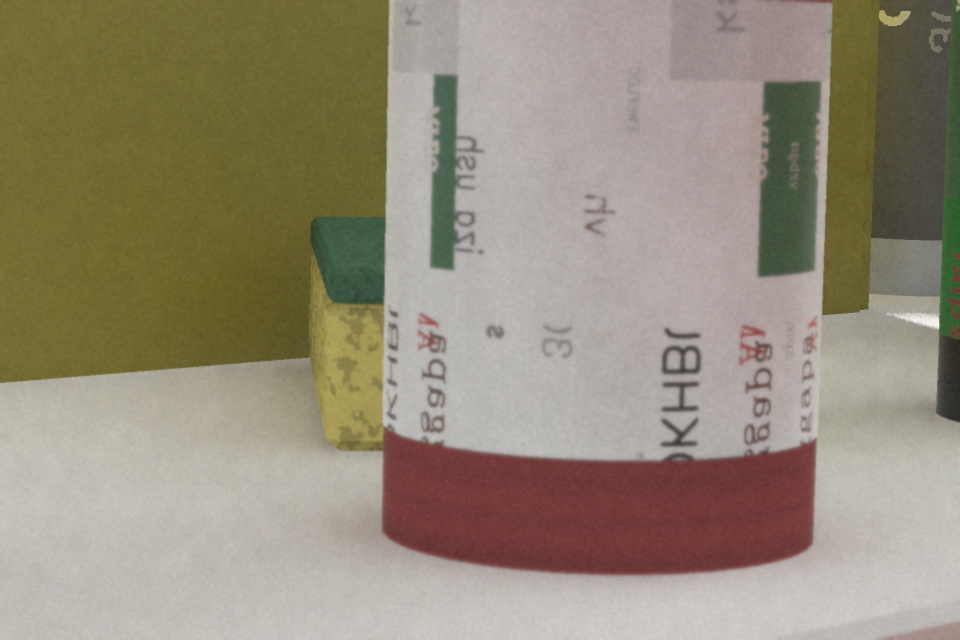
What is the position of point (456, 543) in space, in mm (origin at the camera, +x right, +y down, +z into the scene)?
(-3, 29, 348)

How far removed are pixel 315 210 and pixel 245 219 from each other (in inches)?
0.70

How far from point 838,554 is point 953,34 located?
15.4 centimetres

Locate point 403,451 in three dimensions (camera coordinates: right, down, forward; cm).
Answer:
(-1.0, 1.8, 35.6)

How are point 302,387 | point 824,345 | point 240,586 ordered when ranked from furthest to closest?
point 824,345 > point 302,387 > point 240,586

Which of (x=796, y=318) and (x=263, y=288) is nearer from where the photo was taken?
(x=796, y=318)

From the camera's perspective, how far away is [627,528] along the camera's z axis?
341mm

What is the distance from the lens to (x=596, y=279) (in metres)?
0.337

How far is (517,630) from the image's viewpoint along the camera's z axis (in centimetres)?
31.0

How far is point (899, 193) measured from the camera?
2.322 ft

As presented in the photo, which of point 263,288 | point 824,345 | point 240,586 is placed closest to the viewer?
point 240,586

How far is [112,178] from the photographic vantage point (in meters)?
0.520

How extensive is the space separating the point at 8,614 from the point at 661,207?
0.313 feet

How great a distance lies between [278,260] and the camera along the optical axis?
21.58 inches

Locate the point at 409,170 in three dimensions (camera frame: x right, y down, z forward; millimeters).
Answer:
(-9, -20, 352)

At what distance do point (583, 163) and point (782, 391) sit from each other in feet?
0.137

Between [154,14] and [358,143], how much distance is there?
0.188 ft

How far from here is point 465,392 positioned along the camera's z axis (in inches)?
13.60

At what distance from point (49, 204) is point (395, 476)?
17.3 cm

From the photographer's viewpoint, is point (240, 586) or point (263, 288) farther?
point (263, 288)

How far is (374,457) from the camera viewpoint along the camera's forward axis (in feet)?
1.412

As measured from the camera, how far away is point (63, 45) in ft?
1.673

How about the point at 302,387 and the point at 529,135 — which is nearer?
the point at 529,135
